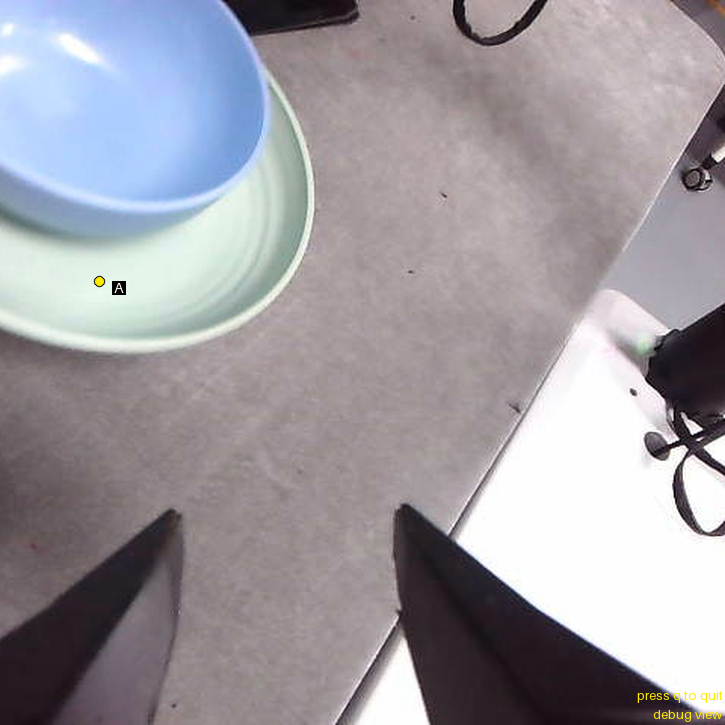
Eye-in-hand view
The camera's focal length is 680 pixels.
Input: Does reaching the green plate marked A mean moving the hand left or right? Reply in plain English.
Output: To reach the green plate marked A, the hand has to go left.
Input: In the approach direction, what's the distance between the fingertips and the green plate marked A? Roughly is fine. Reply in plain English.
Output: Moving straight along its axis, the tool tip reaches the level of the green plate marked A after 231 mm.
